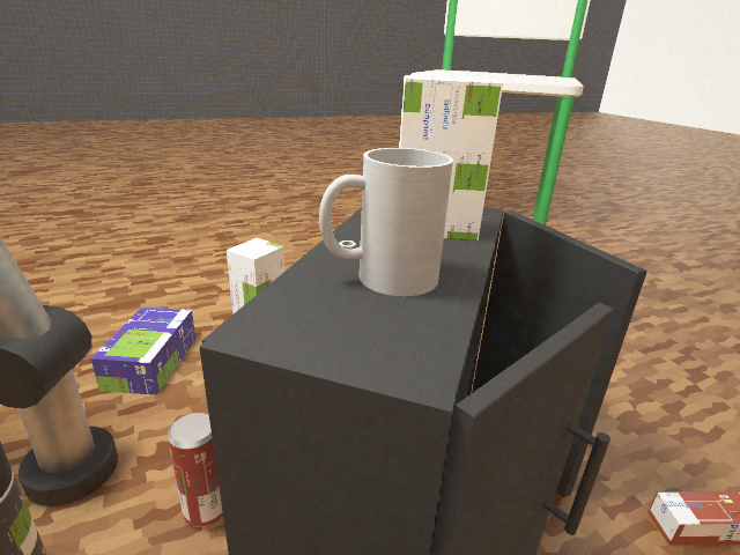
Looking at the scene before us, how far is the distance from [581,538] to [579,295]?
0.967ft

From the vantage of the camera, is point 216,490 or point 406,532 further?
point 216,490

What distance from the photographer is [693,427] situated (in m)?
0.739

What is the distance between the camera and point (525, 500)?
16.33 inches

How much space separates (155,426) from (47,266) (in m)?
0.699

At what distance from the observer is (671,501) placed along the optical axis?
1.857 ft

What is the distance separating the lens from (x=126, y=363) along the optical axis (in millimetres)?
724

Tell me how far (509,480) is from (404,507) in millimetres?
95

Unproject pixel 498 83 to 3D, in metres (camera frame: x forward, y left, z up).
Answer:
(0.447, -0.124, 0.186)

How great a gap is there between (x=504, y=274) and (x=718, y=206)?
178.8 centimetres

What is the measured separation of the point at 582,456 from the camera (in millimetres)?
578

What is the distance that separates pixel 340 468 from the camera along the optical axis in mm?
321

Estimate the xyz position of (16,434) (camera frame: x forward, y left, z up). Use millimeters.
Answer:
(664, 504, -223)

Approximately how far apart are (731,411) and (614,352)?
0.456m

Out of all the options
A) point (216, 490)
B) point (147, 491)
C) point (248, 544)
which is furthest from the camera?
point (147, 491)

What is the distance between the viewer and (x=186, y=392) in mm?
758

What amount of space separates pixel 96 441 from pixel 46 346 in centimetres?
18.2

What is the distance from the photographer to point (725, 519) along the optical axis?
546mm

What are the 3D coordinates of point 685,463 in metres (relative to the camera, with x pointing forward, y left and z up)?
(0.672, -0.455, -0.268)

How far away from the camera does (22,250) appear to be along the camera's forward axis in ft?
4.001

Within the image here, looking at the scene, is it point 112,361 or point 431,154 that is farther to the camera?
point 112,361

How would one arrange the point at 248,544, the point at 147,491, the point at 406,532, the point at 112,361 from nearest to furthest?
the point at 406,532, the point at 248,544, the point at 147,491, the point at 112,361

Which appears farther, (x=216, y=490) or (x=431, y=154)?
(x=216, y=490)
